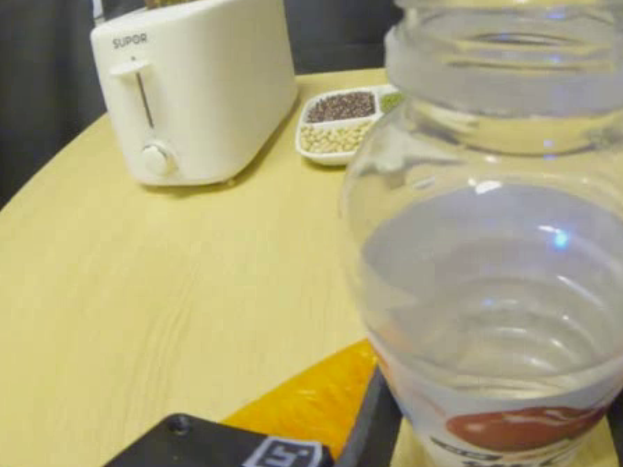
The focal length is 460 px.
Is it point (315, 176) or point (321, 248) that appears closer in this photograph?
point (321, 248)

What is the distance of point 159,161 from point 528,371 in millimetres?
344

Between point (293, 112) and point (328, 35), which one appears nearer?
point (293, 112)

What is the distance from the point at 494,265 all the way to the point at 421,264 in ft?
0.038

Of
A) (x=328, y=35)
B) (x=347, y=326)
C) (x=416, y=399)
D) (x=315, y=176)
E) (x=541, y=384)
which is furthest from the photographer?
(x=328, y=35)

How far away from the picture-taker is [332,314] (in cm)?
25.6

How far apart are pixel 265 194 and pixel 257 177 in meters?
0.031

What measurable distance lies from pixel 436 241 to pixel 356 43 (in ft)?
2.254

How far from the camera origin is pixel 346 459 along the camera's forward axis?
0.294 feet

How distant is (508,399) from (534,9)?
0.076m

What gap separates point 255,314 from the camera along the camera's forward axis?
0.867ft

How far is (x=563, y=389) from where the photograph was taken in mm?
71

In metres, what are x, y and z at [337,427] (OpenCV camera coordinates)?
(0.001, 0.053, 0.102)

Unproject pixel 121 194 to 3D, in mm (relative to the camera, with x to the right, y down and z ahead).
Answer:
(-190, -32, 418)

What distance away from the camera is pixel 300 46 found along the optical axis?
0.688m

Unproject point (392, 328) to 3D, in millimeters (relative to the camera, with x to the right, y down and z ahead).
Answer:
(13, 20, 81)

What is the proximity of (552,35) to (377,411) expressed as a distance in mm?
104

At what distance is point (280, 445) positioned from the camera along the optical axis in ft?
0.292

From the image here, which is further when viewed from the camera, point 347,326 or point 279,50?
point 279,50

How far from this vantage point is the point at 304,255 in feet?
0.981

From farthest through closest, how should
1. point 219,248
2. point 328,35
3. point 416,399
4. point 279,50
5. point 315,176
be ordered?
point 328,35 > point 279,50 > point 315,176 > point 219,248 > point 416,399

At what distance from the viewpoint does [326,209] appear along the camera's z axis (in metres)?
0.335

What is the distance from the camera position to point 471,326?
0.071m
